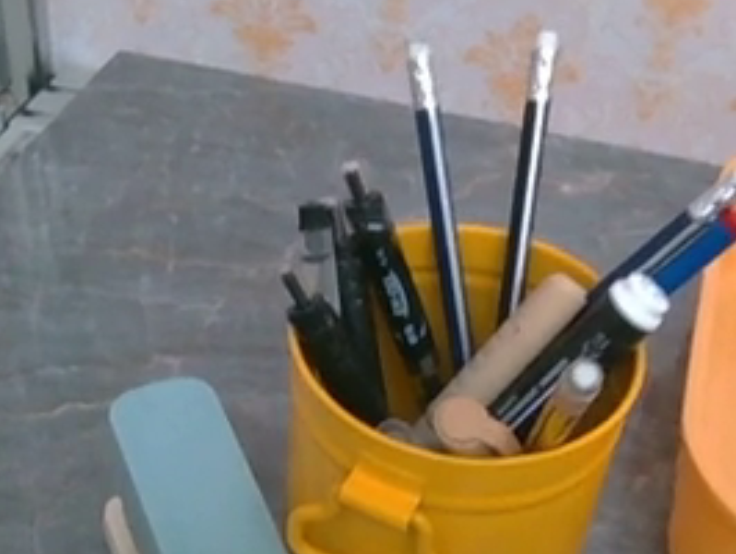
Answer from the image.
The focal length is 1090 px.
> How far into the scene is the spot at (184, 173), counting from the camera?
~53.8 cm
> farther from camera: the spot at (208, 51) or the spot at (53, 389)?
the spot at (208, 51)
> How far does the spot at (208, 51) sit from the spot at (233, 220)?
~15.2 cm
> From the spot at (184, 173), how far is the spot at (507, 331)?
~28.8 cm
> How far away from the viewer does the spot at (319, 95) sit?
~60.9 cm
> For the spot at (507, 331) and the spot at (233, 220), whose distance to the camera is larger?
the spot at (233, 220)
